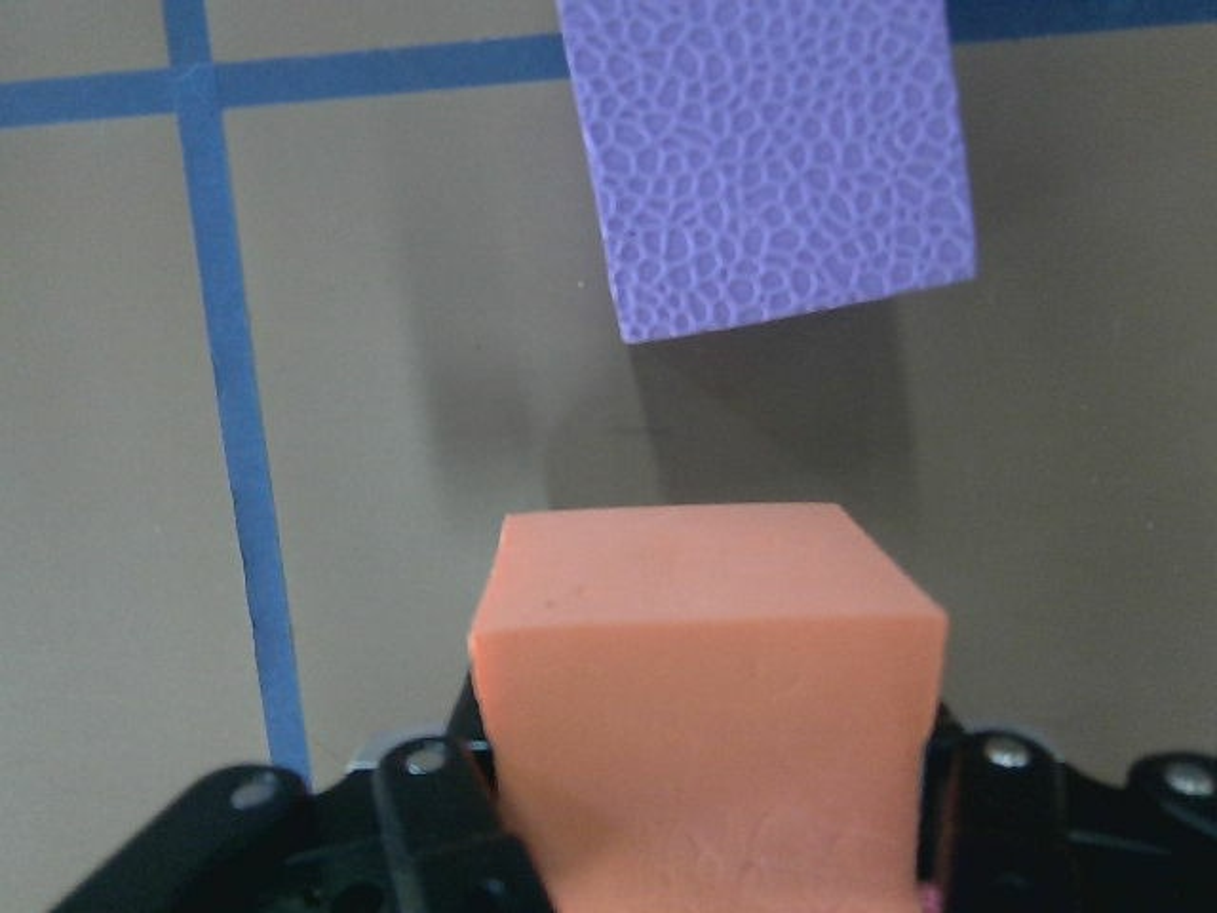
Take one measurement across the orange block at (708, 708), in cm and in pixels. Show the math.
Actual size ≈ 5.9 cm
Opposite edges: (482, 708), (934, 708)
Size in pixels = 934 - 482 = 452 px
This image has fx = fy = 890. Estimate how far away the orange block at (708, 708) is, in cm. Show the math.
Depth = focal length · actual size / size in pixels = 890 · 5.9 / 452 = 11.6 cm
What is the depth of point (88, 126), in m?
0.20
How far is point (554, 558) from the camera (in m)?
0.14
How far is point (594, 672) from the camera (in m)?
0.12
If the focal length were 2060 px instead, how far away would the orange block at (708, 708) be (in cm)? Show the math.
Depth = focal length · actual size / size in pixels = 2060 · 5.9 / 452 = 26.9 cm
